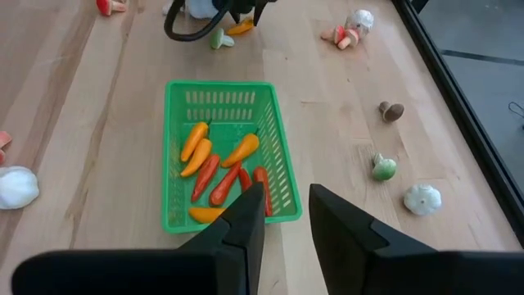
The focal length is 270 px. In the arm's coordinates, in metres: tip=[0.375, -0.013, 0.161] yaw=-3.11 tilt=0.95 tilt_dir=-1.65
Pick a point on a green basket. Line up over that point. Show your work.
Green basket: at (239, 103)
Spot straight below the gripper: (246, 266)
Offset right in the picture ≈ -0.019 m
Offset up in the picture ≈ 0.165 m
Picture right, in the arm's axes = (cos(yaw), sin(yaw)) = (cos(-3.11), sin(-3.11)) = (-1.000, -0.032)
Picture up, in the arm's axes = (-sin(yaw), cos(yaw)) = (0.032, -1.000)
Move = offset right × picture right + offset up × picture up = -0.019 × (-1.000, -0.032) + 0.165 × (0.032, -1.000) = (0.024, -0.164) m
Goal = tip + move = (0.375, -0.013) + (0.024, -0.164) = (0.399, -0.177) m
Length of the move = √(0.024² + (-0.164)²) = 0.166 m
Lined up to begin with (within 0.02 m)? 0.166 ≥ 0.02, so no
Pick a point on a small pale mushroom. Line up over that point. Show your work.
Small pale mushroom: at (391, 111)
Spot straight below the gripper: (246, 266)
Offset right in the picture ≈ 0.189 m
Offset up in the picture ≈ 0.201 m
Picture right, in the arm's axes = (cos(yaw), sin(yaw)) = (cos(-3.11), sin(-3.11)) = (-1.000, -0.032)
Picture up, in the arm's axes = (-sin(yaw), cos(yaw)) = (0.032, -1.000)
Move = offset right × picture right + offset up × picture up = 0.189 × (-1.000, -0.032) + 0.201 × (0.032, -1.000) = (-0.183, -0.207) m
Goal = tip + move = (0.375, -0.013) + (-0.183, -0.207) = (0.192, -0.220) m
Length of the move = √((-0.183)² + (-0.207)²) = 0.276 m
Lined up to begin with (within 0.02 m)? 0.276 ≥ 0.02, so no
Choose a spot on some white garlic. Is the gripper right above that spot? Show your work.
White garlic: at (19, 181)
Spot straight below the gripper: (246, 266)
Offset right in the picture ≈ -0.198 m
Offset up in the picture ≈ 0.054 m
Picture right, in the arm's axes = (cos(yaw), sin(yaw)) = (cos(-3.11), sin(-3.11)) = (-1.000, -0.032)
Picture up, in the arm's axes = (-sin(yaw), cos(yaw)) = (0.032, -1.000)
Move = offset right × picture right + offset up × picture up = -0.198 × (-1.000, -0.032) + 0.054 × (0.032, -1.000) = (0.200, -0.048) m
Goal = tip + move = (0.375, -0.013) + (0.200, -0.048) = (0.575, -0.061) m
Length of the move = √(0.200² + (-0.048)²) = 0.206 m
Lined up (within 0.02 m)? 0.206 ≥ 0.02, so no
